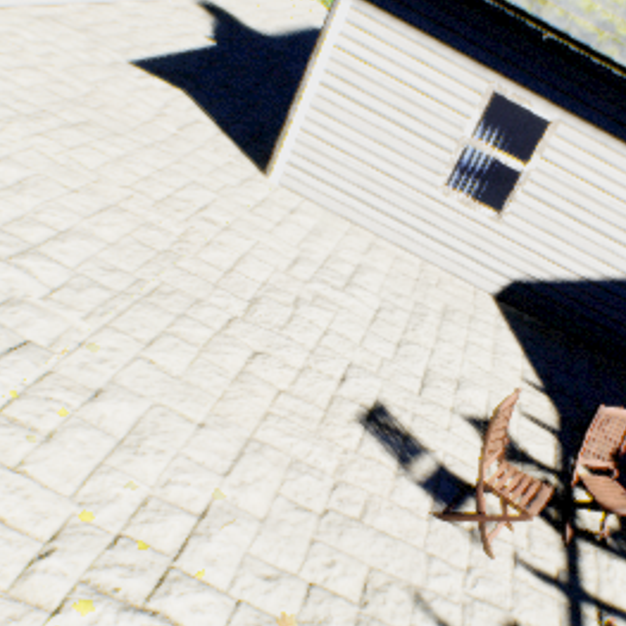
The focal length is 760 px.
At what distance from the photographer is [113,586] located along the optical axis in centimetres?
451

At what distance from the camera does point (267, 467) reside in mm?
5844

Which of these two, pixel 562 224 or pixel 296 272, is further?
pixel 562 224

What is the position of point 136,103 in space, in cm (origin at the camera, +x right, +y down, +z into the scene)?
(-237, -291, 1127)

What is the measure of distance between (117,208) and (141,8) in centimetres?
894

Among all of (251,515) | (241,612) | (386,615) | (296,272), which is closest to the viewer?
(241,612)

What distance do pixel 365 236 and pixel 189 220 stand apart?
2716 millimetres

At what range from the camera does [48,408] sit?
555 centimetres

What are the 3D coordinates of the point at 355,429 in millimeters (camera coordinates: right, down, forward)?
(407, 1034, 6681)

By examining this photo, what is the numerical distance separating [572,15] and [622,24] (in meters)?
0.67

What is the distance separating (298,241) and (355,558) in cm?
495

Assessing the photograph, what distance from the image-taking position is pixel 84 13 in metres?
13.9

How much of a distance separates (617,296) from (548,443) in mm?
3358

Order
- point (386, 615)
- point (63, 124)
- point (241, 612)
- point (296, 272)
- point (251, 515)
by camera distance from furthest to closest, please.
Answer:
point (63, 124) → point (296, 272) → point (251, 515) → point (386, 615) → point (241, 612)

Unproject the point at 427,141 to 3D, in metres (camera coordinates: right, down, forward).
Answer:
(1.56, -2.25, 10.05)

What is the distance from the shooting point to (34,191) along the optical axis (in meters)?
8.03

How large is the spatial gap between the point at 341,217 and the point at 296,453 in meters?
5.31

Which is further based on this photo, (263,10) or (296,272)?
(263,10)

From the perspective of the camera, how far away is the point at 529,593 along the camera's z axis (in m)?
5.70

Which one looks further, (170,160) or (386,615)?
(170,160)

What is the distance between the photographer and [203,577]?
4783mm

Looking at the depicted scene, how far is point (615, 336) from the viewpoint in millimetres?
10356

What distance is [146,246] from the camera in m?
7.97
